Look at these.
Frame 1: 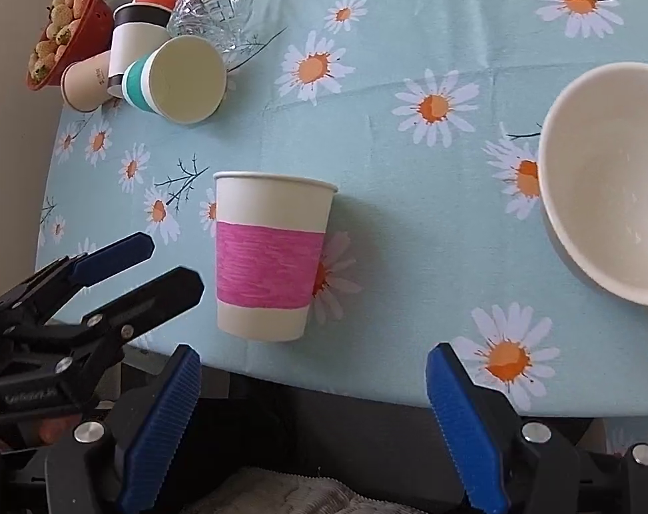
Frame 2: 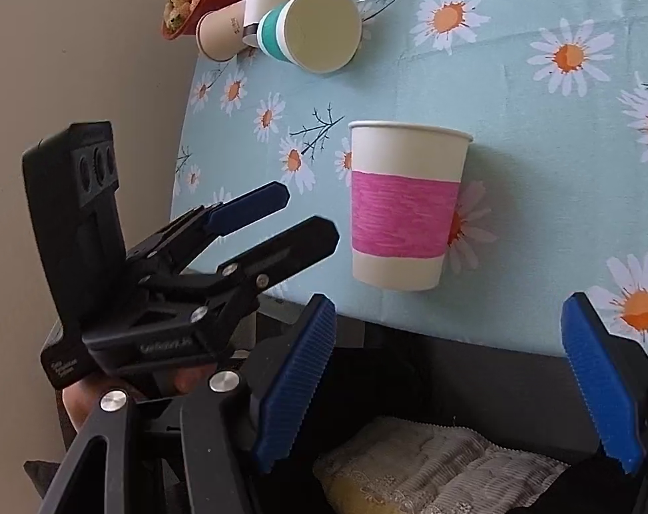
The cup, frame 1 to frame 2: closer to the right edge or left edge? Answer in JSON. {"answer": "right edge"}
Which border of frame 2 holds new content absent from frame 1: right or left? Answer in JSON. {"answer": "left"}
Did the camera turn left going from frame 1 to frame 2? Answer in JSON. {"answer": "yes"}
